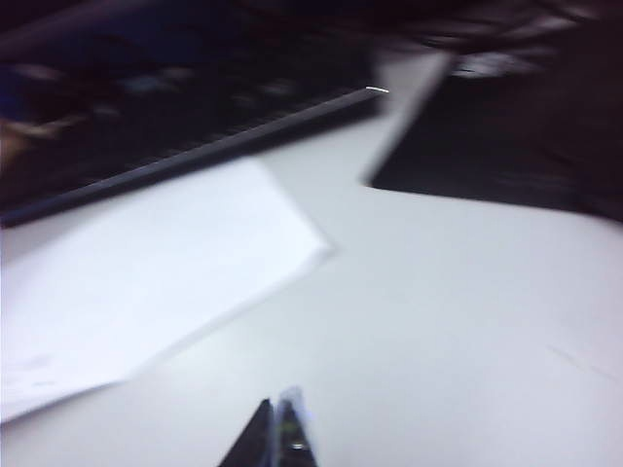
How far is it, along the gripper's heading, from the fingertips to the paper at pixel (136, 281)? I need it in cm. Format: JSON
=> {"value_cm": 20.6}
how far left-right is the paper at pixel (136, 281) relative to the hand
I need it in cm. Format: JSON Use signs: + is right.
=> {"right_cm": -13.4}
